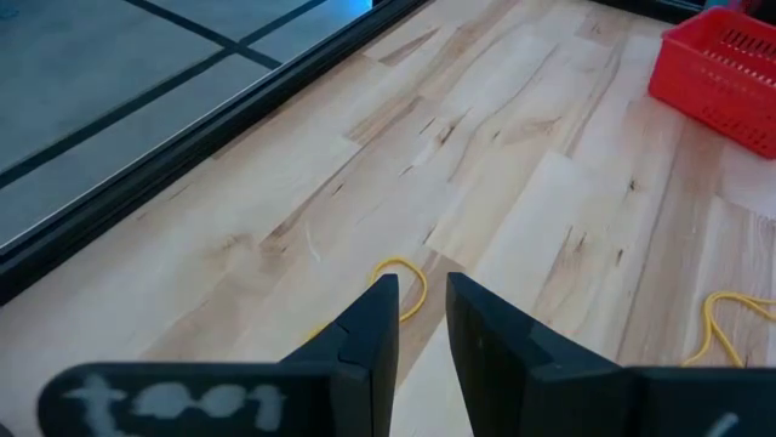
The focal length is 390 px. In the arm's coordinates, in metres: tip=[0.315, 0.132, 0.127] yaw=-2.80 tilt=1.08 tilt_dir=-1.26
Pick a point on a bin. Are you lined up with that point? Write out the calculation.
Bin: at (718, 67)
Going straight down, the gripper lands at: (396, 422)
Offset right in the image ≈ 0.277 m
Offset up in the image ≈ 0.266 m
Image right, in the arm's axes = (cos(yaw), sin(yaw)) = (cos(-2.80), sin(-2.80)) = (-0.942, -0.335)
Image up, in the arm's axes = (-sin(yaw), cos(yaw)) = (0.335, -0.942)
Move = offset right * image right + offset up * image up = 0.277 * (-0.942, -0.335) + 0.266 * (0.335, -0.942) = (-0.172, -0.343) m
Target = tip + move = (0.315, 0.132) + (-0.172, -0.343) = (0.143, -0.211) m
Distance to move = sqrt((-0.172)^2 + (-0.343)^2) = 0.384 m
Lined up (within 0.02 m)? 0.384 >= 0.02, so no
